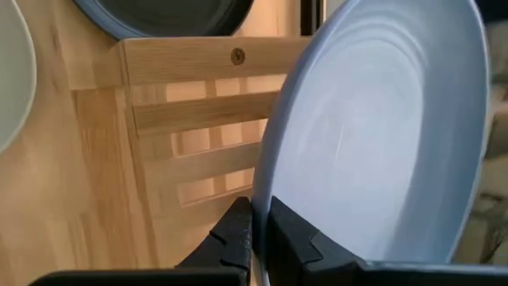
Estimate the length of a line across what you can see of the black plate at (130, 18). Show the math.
True size ~ 14.4 cm
Edges: (92, 19), (242, 19)
Size in pixels = 242 - 92 = 150 px
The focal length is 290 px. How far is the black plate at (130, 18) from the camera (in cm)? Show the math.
Depth = focal length * true size / size in pixels = 290 * 14.4 / 150 = 27.8 cm
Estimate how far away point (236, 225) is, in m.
0.08
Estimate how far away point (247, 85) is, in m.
0.15
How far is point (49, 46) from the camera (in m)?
0.24
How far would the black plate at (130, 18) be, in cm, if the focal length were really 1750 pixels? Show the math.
Depth = focal length * true size / size in pixels = 1750 * 14.4 / 150 = 168.0 cm
